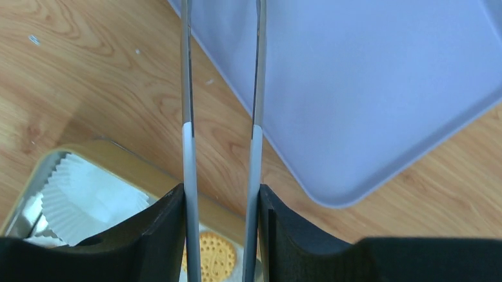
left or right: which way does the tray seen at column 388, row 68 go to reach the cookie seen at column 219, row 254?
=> Left
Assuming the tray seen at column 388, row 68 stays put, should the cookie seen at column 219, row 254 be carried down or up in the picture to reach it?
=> Up
